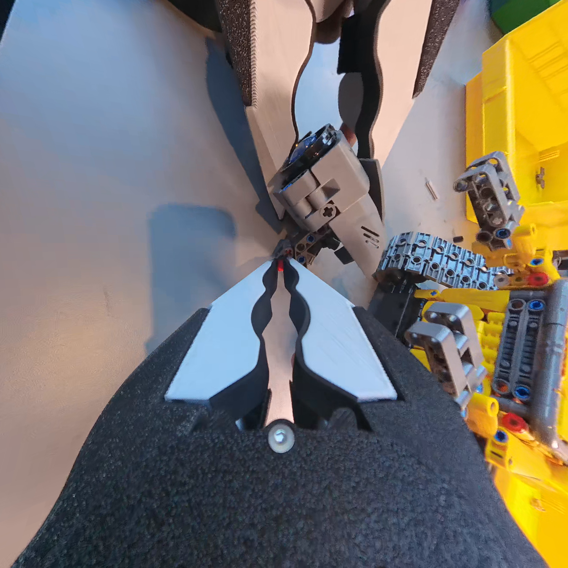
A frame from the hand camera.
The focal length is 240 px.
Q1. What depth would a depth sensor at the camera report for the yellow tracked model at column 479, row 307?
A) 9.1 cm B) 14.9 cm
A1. B) 14.9 cm

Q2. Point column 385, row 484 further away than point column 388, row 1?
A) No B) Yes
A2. A) No

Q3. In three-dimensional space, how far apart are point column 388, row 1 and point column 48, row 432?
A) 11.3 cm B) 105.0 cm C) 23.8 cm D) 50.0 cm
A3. C) 23.8 cm

